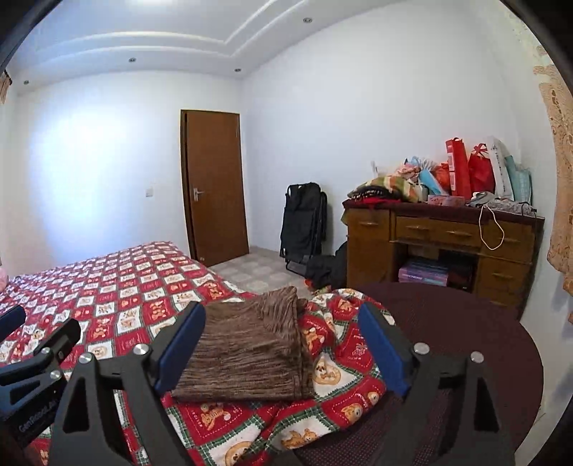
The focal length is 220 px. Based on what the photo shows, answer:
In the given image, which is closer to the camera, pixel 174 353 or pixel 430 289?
pixel 174 353

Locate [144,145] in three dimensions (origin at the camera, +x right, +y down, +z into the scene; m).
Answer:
(-1.598, -1.174, 2.034)

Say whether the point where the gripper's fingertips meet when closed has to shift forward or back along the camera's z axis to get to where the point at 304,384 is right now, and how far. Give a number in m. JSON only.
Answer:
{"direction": "forward", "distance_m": 0.105}

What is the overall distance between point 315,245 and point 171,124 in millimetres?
2263

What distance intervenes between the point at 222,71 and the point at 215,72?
0.099 meters

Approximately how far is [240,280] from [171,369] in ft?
7.424

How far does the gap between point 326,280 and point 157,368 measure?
1.674 metres

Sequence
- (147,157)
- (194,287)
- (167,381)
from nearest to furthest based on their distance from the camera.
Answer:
(167,381)
(194,287)
(147,157)

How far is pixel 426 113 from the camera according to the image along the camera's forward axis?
3.515ft

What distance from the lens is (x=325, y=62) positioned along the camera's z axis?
1571mm

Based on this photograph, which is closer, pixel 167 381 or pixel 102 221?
pixel 167 381

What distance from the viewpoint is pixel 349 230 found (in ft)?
4.151

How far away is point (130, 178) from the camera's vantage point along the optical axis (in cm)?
199.6

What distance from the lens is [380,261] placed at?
1.138m

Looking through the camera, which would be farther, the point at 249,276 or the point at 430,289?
the point at 249,276

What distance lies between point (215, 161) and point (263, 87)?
3.932ft

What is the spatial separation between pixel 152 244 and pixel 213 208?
1.405 metres

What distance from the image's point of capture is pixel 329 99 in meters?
1.688

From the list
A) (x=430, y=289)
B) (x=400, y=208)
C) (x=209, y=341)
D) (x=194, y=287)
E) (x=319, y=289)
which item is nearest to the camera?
(x=209, y=341)

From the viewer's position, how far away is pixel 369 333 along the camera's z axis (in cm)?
10.0

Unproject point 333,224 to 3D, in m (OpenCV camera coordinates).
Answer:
(0.504, -0.196, 2.022)

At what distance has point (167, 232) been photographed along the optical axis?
7.892ft

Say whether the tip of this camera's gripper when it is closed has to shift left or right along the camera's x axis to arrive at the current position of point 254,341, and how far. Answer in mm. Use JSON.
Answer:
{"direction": "left", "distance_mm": 38}

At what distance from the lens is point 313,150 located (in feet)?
6.544

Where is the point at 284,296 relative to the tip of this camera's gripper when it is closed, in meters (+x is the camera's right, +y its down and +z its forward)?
(0.007, 0.053, 0.242)

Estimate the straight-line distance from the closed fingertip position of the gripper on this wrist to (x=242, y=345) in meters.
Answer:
0.201

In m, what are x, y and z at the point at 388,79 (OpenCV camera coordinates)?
(0.846, -1.299, 1.194)
